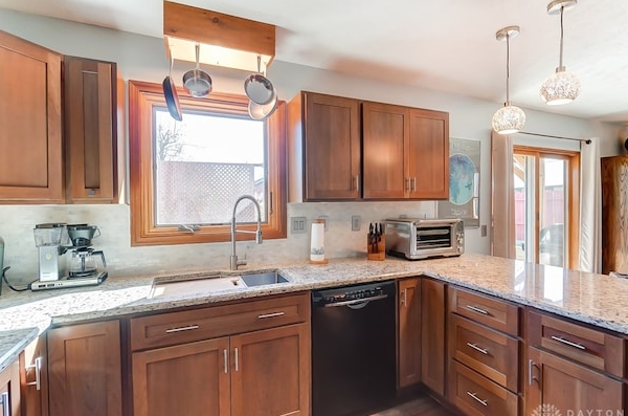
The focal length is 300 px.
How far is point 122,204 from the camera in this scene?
1.87 m

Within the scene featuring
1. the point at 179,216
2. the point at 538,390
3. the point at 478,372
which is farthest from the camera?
the point at 179,216

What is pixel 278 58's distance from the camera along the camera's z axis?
2284 mm

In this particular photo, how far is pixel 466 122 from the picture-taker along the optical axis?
3115 millimetres

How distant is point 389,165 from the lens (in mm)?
2318

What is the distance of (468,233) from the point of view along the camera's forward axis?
312 cm

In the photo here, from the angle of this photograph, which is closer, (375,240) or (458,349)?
(458,349)

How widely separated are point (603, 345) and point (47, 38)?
313cm

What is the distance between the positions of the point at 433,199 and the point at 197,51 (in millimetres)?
2019

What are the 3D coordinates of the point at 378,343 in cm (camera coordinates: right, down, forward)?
(41, 85, 190)

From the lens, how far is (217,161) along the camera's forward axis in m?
2.18

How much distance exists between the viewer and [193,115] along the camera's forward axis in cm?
212

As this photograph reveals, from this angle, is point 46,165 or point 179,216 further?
point 179,216

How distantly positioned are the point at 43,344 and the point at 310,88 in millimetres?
2218

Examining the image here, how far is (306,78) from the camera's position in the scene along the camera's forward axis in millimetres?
2408

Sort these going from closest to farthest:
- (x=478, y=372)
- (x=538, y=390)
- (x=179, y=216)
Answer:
1. (x=538, y=390)
2. (x=478, y=372)
3. (x=179, y=216)

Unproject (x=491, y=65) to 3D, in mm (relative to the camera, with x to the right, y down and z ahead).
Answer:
(1407, -1128, 2409)

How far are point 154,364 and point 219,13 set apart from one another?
6.19ft

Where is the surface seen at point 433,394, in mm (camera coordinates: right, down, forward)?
(816, 1268, 2051)

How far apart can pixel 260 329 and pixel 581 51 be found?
9.53ft

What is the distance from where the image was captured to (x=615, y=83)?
2.79m

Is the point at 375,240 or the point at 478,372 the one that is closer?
the point at 478,372

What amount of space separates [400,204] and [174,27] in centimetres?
215
